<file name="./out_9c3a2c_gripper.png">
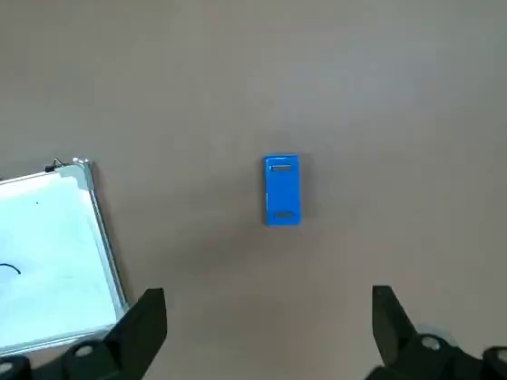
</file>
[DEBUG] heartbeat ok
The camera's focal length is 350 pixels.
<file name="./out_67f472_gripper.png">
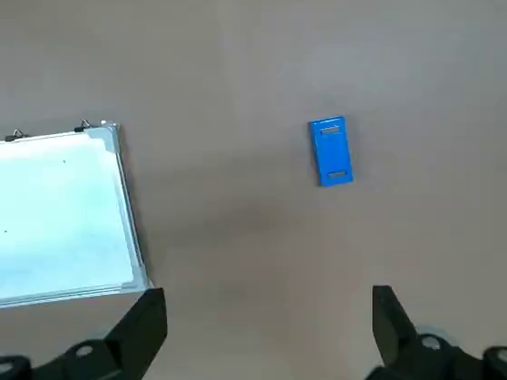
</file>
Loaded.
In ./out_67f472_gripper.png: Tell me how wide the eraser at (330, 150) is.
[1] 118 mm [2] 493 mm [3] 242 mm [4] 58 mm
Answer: 4
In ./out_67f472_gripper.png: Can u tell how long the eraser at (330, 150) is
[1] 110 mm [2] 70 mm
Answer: 1
